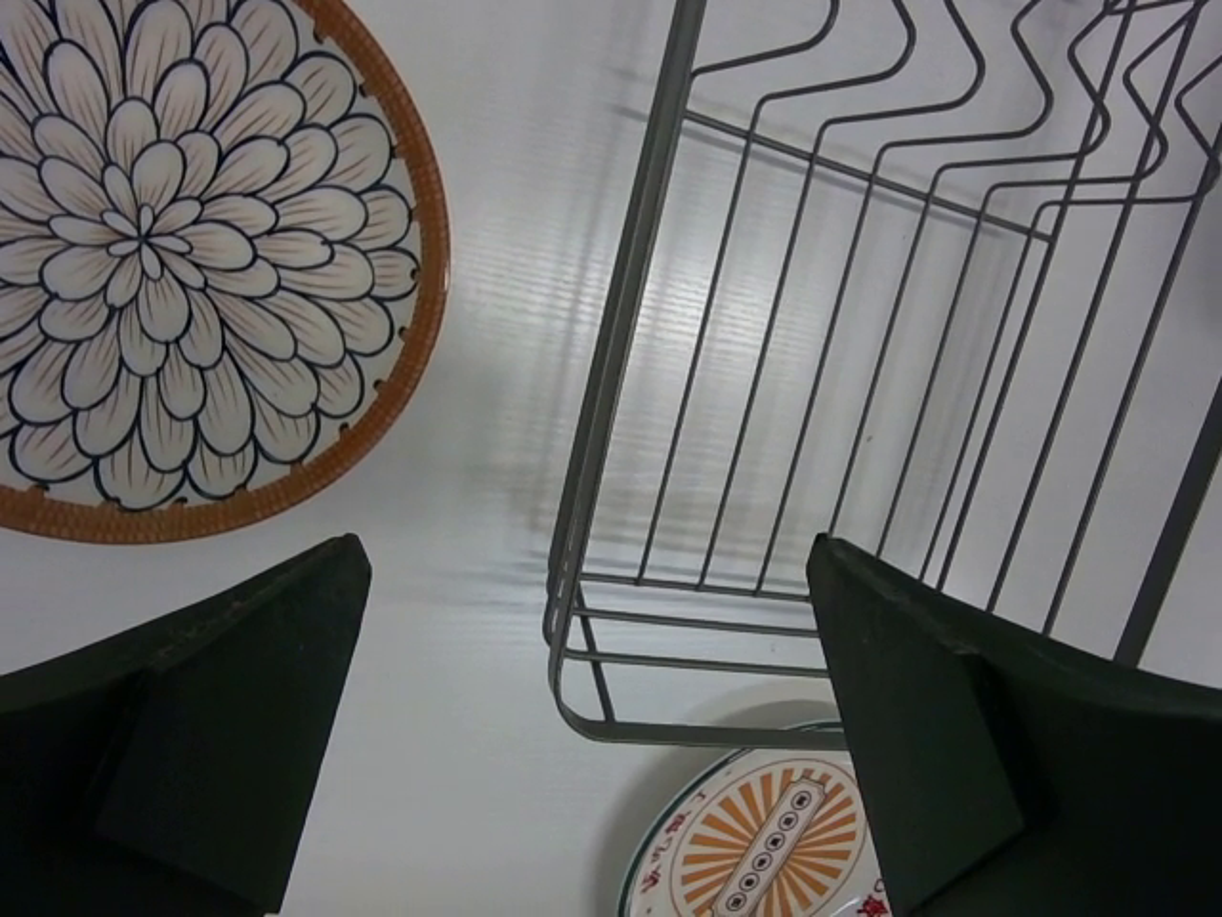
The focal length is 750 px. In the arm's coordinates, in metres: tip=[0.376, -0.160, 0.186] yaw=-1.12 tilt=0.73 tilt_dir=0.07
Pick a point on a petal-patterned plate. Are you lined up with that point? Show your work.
Petal-patterned plate: at (226, 247)
Going straight down, the gripper lands at: (464, 422)
Gap right in the picture ≈ -0.083 m
Gap up in the picture ≈ 0.069 m
Picture right, in the arm's axes = (cos(yaw), sin(yaw)) = (cos(-1.12), sin(-1.12)) = (0.436, -0.900)
Picture up, in the arm's axes = (-sin(yaw), cos(yaw)) = (0.900, 0.436)
Move = gap right · picture right + gap up · picture up = -0.083 · (0.436, -0.900) + 0.069 · (0.900, 0.436) = (0.026, 0.105) m
New position = tip + move = (0.376, -0.160) + (0.026, 0.105) = (0.402, -0.055) m
Length of the move = √(0.026² + 0.105²) = 0.108 m
Lined up (within 0.02 m)? 0.108 ≥ 0.02, so no
